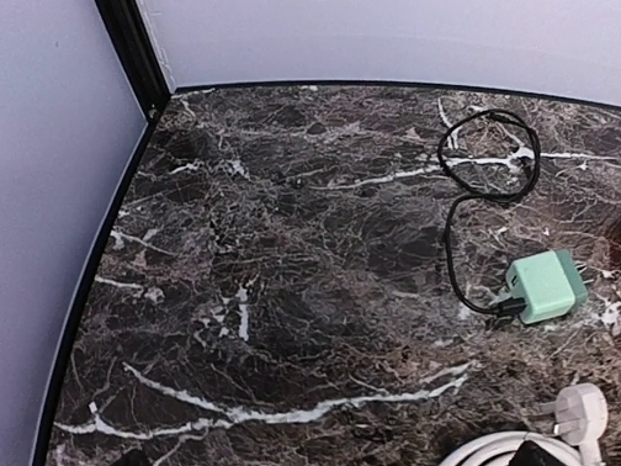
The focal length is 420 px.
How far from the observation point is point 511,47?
36.9 centimetres

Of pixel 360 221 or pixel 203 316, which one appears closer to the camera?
pixel 203 316

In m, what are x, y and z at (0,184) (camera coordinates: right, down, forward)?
(-0.230, -0.039, 0.255)

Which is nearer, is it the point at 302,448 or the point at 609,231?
the point at 302,448

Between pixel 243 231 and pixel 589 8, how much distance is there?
391 millimetres

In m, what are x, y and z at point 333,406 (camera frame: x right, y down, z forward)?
(0.013, 0.104, 0.239)

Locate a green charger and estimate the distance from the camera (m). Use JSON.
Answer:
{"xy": [545, 287], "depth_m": 0.240}

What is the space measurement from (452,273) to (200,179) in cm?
22.0

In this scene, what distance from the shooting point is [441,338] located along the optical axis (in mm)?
257

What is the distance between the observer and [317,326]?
27.0 centimetres

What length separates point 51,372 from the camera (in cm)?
29.1

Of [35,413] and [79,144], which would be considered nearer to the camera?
[35,413]

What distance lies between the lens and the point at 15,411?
0.246 metres

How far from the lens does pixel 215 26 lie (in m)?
0.400

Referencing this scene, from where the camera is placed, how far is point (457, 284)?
0.277 metres

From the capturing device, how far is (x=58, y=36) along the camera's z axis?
30.2 cm

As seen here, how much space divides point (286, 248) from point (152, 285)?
0.105 meters

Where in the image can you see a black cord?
(489, 159)

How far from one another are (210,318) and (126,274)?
0.084 metres
